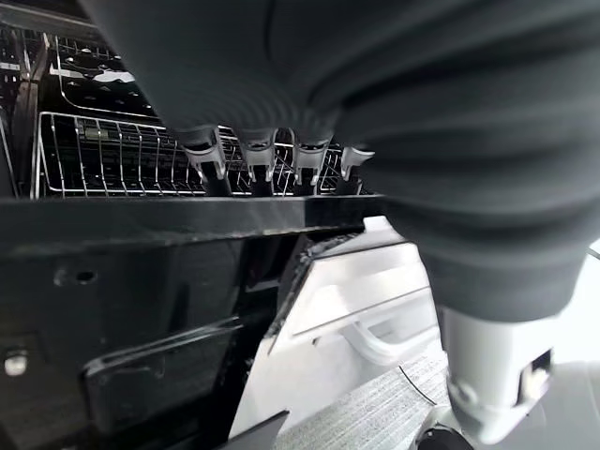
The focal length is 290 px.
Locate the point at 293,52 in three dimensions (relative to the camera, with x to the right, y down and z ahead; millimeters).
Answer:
(-2, -38, 60)

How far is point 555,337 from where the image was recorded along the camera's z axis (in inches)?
3.07

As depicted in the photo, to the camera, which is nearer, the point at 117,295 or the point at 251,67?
the point at 251,67

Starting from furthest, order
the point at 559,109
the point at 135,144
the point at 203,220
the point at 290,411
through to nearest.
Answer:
1. the point at 135,144
2. the point at 290,411
3. the point at 203,220
4. the point at 559,109

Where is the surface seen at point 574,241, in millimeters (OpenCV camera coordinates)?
(56, 0, 61)

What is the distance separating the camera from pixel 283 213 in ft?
0.31

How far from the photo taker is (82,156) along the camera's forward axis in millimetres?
394

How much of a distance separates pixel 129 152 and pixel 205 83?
0.40 metres

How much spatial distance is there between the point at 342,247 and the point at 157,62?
0.09 meters

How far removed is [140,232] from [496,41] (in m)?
0.08

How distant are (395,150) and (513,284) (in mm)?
41

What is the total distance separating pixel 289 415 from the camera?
0.13m

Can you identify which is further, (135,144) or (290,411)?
(135,144)

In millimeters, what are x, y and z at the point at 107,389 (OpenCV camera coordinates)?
(-58, 43, 86)

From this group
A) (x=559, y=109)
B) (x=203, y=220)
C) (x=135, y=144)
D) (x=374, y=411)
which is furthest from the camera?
(x=374, y=411)

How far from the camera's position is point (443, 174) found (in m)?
0.06

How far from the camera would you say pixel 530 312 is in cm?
7.1

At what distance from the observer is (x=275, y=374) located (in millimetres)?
117

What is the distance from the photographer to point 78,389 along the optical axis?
0.276ft

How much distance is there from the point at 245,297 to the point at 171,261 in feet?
0.09

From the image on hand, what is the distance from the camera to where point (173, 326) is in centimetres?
10.6

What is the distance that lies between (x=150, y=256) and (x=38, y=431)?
8.5 centimetres
